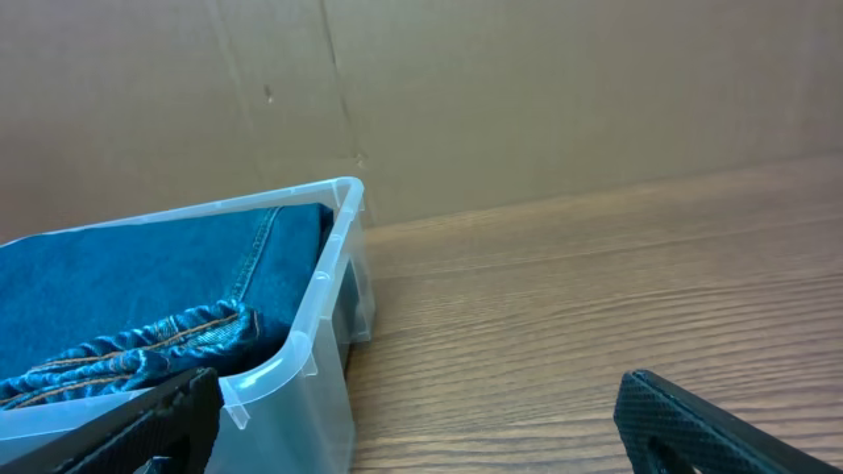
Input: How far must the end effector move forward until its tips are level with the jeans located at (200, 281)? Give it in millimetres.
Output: 202 mm
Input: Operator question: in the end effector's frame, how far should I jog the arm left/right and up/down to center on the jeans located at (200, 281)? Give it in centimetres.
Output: 16.3 cm left, then 9.2 cm down
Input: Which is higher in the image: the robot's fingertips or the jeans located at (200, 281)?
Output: the jeans located at (200, 281)
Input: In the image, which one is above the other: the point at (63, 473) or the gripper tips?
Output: the gripper tips
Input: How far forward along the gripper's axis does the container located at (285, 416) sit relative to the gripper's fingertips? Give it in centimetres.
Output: 8.0 cm
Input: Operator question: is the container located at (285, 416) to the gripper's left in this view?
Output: yep
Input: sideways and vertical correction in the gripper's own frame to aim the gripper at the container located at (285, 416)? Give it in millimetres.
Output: 65 mm left, then 95 mm down
